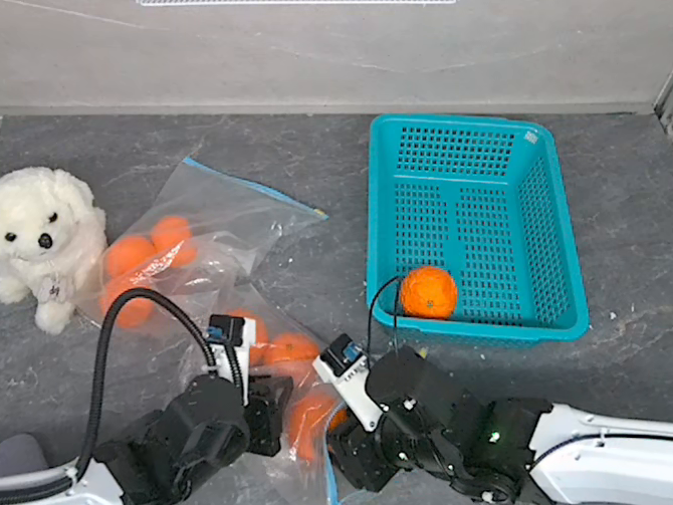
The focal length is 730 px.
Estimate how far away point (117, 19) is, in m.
1.13
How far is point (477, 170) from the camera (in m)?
1.11
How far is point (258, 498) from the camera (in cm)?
84.1
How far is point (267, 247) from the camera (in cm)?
95.3
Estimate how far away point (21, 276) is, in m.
0.93
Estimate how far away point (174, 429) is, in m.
0.65
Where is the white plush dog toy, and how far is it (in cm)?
(43, 231), 86.1 cm
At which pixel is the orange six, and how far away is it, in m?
(167, 232), 1.006 m
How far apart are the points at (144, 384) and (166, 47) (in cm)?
53.5
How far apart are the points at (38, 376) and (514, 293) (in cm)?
64.2
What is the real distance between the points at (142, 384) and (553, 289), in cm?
54.0
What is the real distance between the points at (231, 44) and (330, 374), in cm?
59.7
